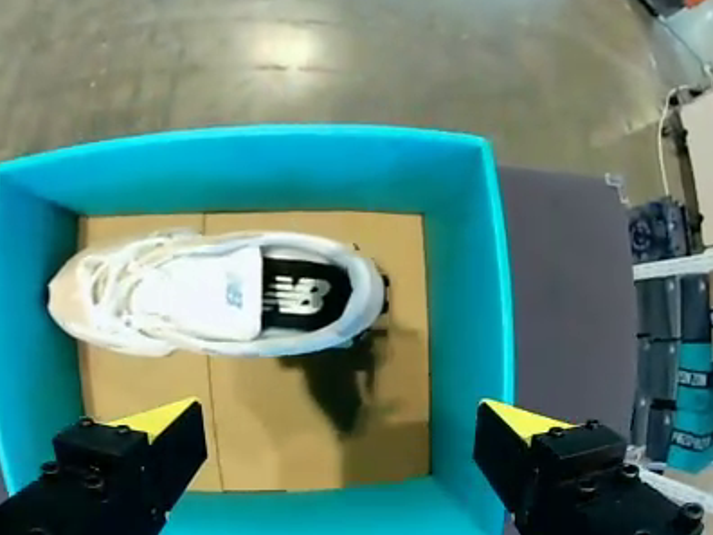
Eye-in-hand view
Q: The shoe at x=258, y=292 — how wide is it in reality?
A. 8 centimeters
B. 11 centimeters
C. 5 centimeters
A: A. 8 centimeters
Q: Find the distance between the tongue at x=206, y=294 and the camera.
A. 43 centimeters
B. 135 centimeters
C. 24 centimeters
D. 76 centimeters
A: C. 24 centimeters
